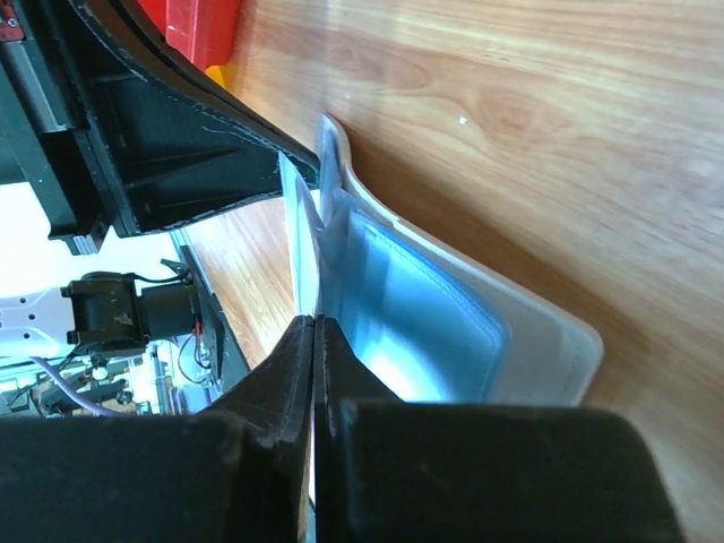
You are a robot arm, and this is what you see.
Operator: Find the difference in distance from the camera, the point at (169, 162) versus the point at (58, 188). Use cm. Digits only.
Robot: 2.6
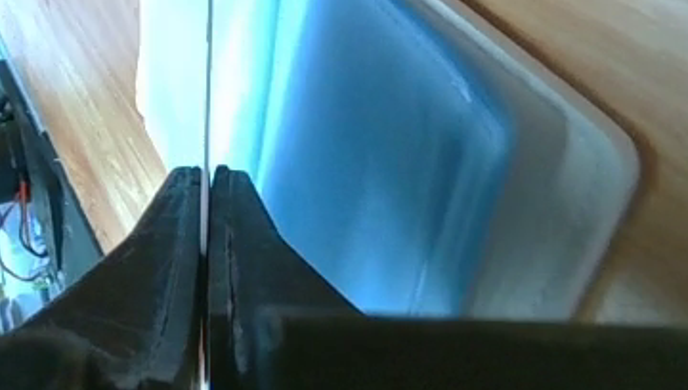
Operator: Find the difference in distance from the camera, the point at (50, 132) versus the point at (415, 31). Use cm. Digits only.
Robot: 37.3
